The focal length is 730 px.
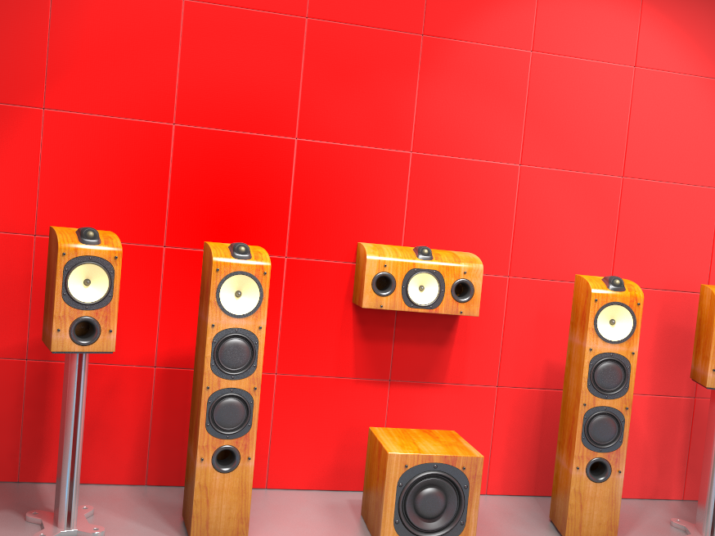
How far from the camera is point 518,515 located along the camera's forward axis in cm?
305

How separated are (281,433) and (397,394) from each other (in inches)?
20.8

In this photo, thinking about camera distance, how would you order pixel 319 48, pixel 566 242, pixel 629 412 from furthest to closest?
pixel 566 242
pixel 319 48
pixel 629 412

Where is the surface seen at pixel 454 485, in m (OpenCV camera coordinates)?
(0.35, 0.79, 2.61)

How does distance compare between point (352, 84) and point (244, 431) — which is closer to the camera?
point (244, 431)

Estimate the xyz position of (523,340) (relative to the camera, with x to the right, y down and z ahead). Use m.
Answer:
(0.75, 0.33, 3.28)

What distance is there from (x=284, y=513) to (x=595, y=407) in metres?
1.29

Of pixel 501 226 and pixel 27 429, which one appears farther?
pixel 501 226

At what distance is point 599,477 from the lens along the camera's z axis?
9.21 feet

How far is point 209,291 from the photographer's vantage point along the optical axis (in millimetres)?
2484

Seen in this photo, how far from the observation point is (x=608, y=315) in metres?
2.79

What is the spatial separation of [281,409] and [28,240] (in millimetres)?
1230

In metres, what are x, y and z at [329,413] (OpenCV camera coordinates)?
(-0.12, 0.63, 3.13)

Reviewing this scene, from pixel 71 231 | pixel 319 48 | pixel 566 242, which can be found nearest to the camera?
pixel 71 231

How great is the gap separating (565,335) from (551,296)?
0.64 feet

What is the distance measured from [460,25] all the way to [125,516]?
2408 millimetres

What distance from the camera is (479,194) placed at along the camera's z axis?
126 inches

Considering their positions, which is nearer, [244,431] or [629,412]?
[244,431]

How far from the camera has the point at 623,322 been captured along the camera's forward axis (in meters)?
2.79

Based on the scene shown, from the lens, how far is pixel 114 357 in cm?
296

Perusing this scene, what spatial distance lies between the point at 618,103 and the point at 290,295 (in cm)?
172

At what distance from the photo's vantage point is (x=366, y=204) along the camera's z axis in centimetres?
312

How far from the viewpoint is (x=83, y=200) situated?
2.91m
